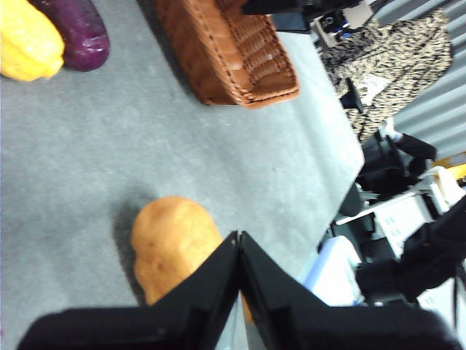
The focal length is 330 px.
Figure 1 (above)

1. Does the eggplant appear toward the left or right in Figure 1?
left
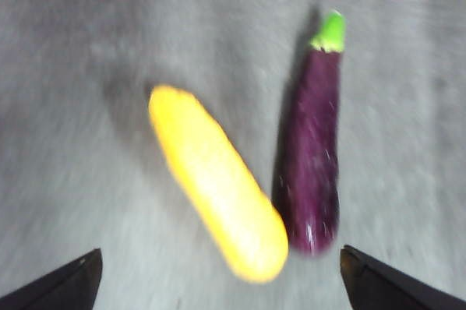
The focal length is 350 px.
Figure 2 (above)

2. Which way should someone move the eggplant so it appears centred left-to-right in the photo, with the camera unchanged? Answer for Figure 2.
left
